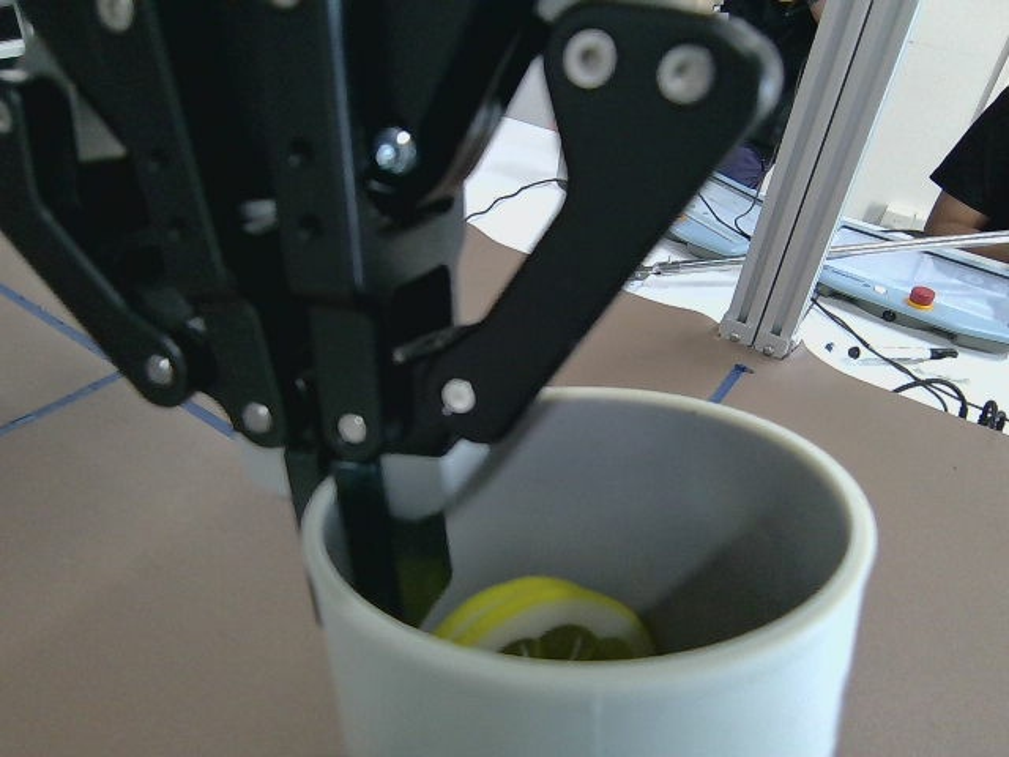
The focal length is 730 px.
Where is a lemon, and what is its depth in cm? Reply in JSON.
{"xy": [544, 619], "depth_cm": 15.8}
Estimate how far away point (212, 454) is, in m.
0.517
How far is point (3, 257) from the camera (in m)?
0.710
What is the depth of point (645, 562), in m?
0.175
